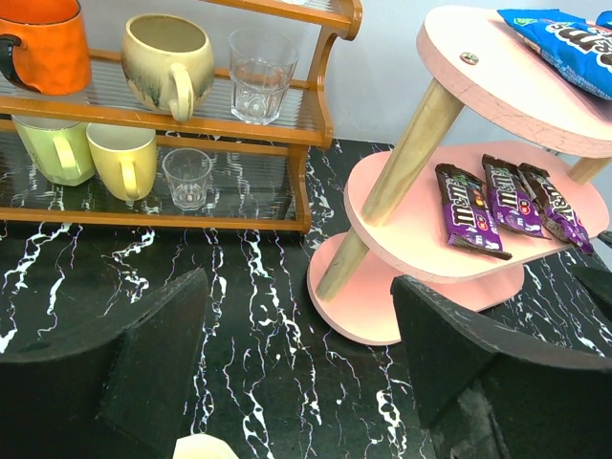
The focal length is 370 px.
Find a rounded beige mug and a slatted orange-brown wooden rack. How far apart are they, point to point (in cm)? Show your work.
Rounded beige mug: at (179, 59), depth ≈ 38.3 cm
Slatted orange-brown wooden rack: at (302, 126), depth ≈ 50.2 cm
Gap across the image ≈ 13.2 cm
Depth gap = 50.2 - 38.3 = 11.9 cm
Distance = sqrt(gap across the image^2 + depth gap^2) = sqrt(13.2^2 + 11.9^2) = 17.8 cm
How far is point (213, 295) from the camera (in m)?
0.49
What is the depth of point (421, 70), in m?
0.68
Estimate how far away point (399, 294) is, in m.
0.14
